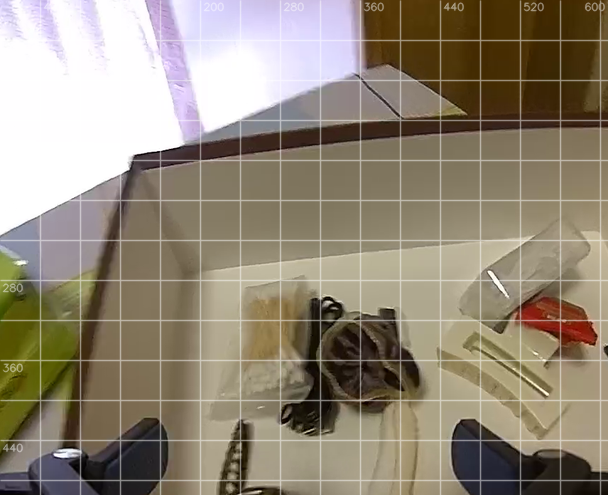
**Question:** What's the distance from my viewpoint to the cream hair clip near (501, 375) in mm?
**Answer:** 289

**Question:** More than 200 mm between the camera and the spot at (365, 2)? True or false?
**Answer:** true

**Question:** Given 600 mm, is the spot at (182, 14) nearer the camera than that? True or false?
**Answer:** false

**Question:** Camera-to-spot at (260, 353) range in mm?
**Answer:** 318

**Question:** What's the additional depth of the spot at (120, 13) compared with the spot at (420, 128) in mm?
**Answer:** 840

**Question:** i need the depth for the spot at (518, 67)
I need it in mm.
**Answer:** 721

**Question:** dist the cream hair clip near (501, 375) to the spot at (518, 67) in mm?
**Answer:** 590

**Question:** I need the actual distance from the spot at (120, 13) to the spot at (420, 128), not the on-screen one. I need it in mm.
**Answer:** 1108

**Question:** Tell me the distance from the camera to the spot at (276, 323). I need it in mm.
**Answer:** 329

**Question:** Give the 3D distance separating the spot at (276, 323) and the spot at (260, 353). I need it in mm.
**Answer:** 22

